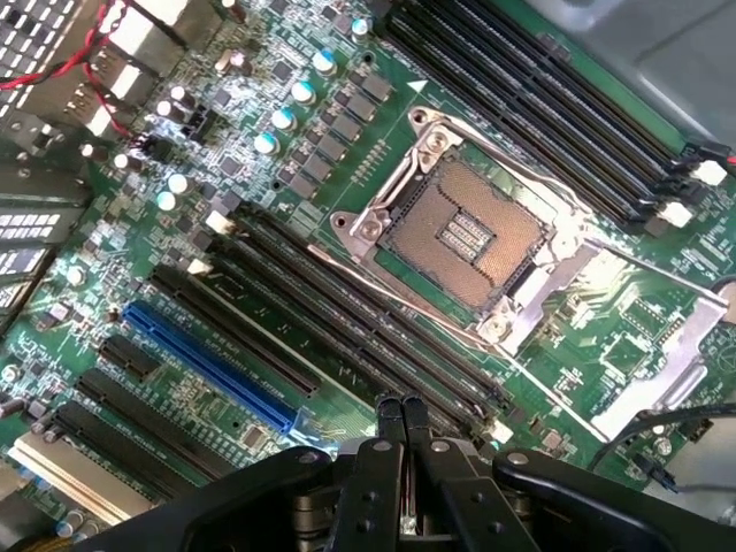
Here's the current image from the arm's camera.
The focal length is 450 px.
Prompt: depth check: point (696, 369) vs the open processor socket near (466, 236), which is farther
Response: open processor socket near (466, 236)

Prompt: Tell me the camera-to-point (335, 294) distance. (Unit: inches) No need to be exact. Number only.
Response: 8

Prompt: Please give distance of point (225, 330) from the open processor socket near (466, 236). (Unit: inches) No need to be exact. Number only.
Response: 4

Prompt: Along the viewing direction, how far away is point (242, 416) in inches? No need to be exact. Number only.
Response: 8

